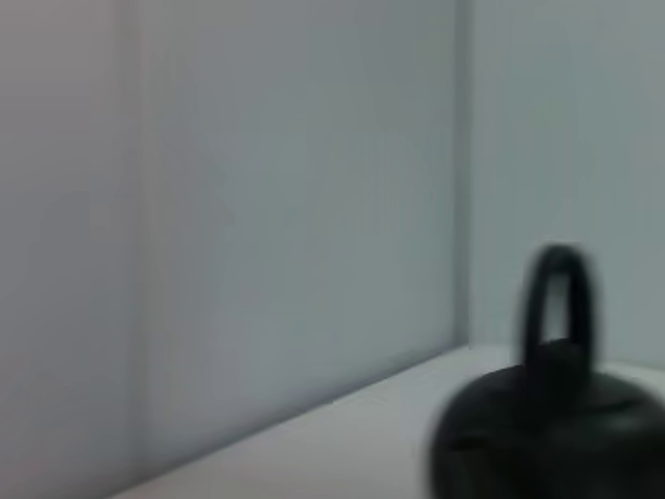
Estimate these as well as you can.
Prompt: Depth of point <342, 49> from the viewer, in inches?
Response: 29 in

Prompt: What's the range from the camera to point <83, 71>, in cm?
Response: 55 cm

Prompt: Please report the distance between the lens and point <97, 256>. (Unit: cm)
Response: 57 cm

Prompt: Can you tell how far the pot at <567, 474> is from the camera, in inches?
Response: 17 in

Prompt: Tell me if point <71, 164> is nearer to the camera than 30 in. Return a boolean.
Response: True

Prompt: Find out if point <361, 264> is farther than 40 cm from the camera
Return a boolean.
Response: True

